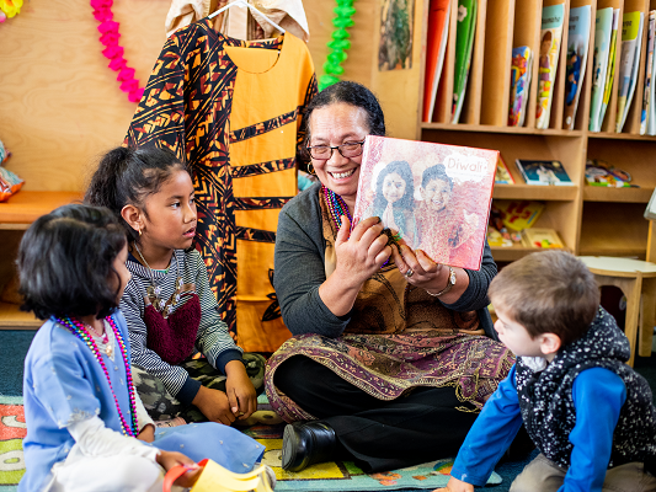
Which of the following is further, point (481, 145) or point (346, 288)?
point (481, 145)

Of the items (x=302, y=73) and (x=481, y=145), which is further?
(x=481, y=145)

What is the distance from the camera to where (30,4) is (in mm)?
2664

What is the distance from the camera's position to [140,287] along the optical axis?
1473mm

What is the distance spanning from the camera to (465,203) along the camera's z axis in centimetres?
133

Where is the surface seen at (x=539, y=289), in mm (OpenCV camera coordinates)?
(333, 69, 969)

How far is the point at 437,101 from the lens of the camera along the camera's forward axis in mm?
2648

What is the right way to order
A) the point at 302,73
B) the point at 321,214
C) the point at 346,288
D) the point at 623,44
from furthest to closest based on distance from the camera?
1. the point at 623,44
2. the point at 302,73
3. the point at 321,214
4. the point at 346,288

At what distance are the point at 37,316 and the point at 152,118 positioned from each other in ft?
4.13

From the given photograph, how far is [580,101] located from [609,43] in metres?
0.26

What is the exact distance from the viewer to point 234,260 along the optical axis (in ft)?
7.31

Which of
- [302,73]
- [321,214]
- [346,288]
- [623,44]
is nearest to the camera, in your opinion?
[346,288]

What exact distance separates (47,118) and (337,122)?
5.89ft

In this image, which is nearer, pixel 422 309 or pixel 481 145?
pixel 422 309

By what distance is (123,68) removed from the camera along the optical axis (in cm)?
273

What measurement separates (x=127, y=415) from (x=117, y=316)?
177mm

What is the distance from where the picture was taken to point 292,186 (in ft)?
7.50

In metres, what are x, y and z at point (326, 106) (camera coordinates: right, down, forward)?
(0.00, -0.36, 1.58)

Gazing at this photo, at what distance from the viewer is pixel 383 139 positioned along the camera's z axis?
1372mm

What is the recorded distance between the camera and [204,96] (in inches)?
86.5

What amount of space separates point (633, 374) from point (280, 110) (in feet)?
5.21

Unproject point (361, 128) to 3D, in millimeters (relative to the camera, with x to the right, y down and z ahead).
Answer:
(84, -298, 1557)

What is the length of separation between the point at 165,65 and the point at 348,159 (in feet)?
3.03
